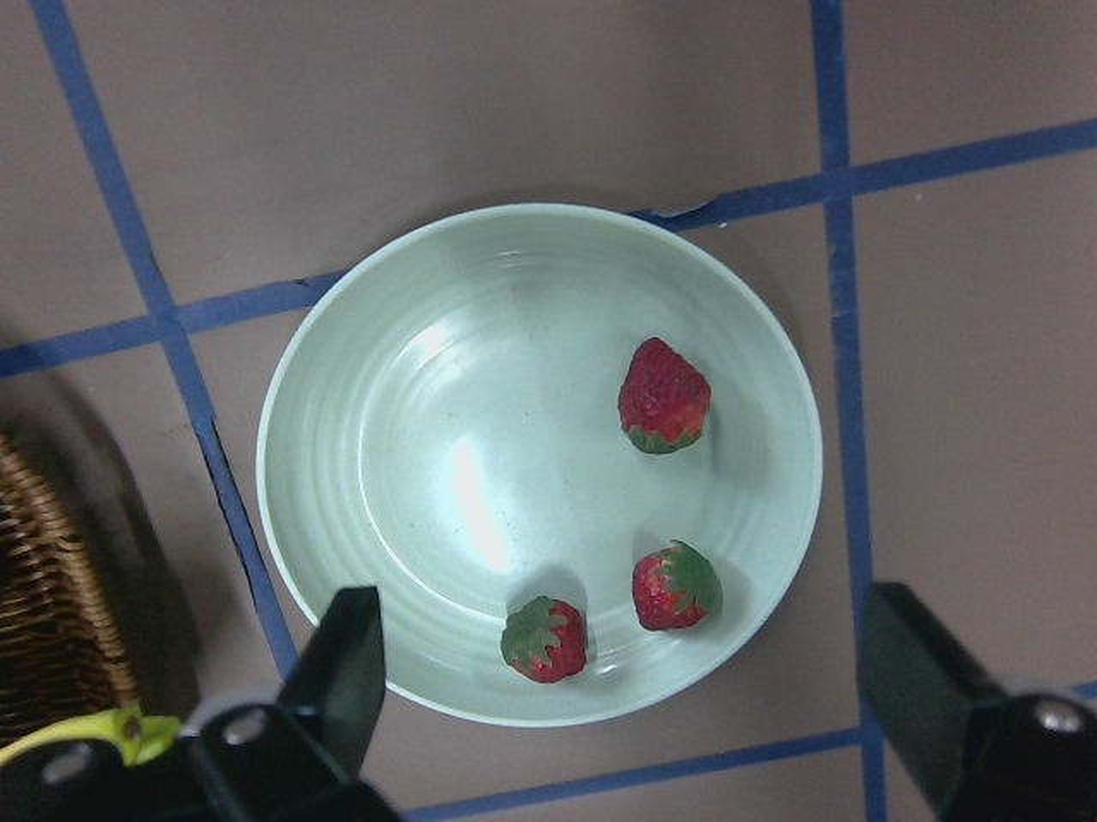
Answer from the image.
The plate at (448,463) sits 29.4 cm from the camera.
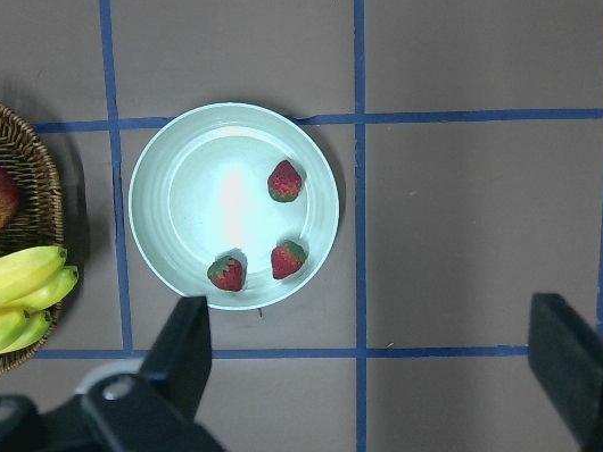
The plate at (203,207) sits 51.7 cm from the camera.
